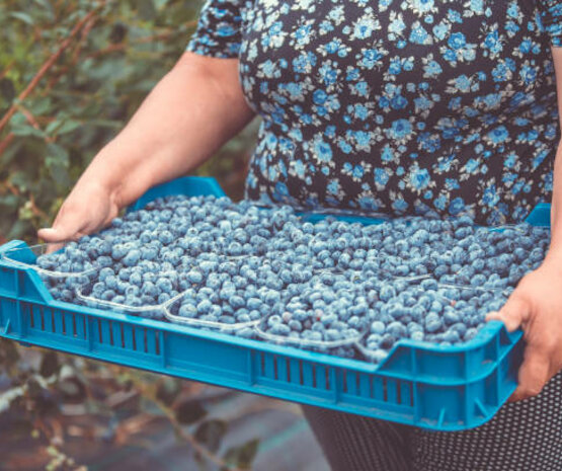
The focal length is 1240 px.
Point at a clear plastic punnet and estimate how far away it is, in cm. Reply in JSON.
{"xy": [428, 317], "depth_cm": 131.6}
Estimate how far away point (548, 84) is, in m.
1.569
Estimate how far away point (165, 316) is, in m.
1.425
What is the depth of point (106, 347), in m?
1.453
